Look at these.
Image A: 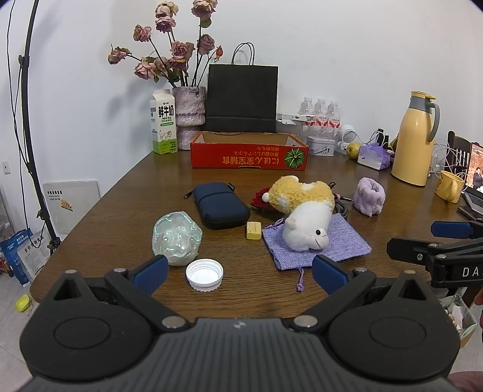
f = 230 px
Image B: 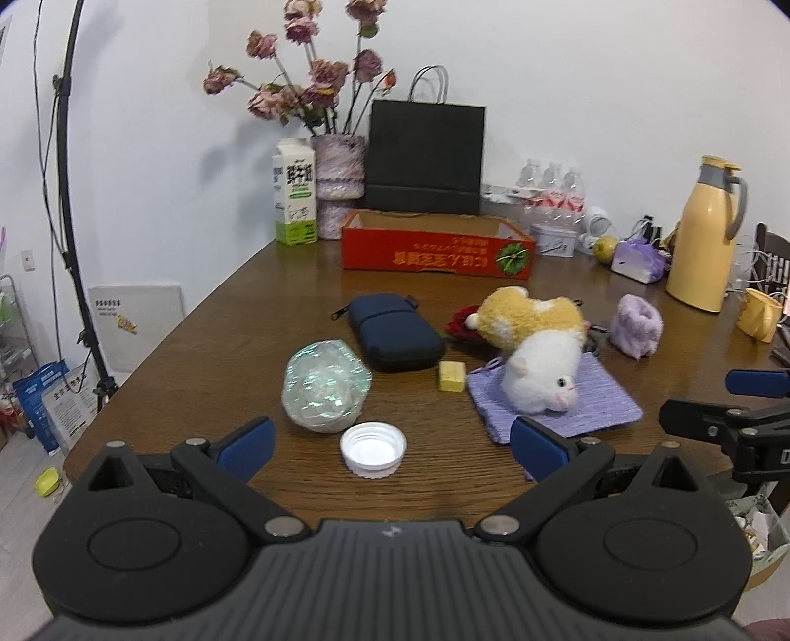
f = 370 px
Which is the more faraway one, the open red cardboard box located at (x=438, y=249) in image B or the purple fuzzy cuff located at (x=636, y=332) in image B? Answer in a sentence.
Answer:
The open red cardboard box is further.
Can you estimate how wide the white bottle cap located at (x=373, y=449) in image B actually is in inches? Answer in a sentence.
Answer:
It's about 1.7 in across.
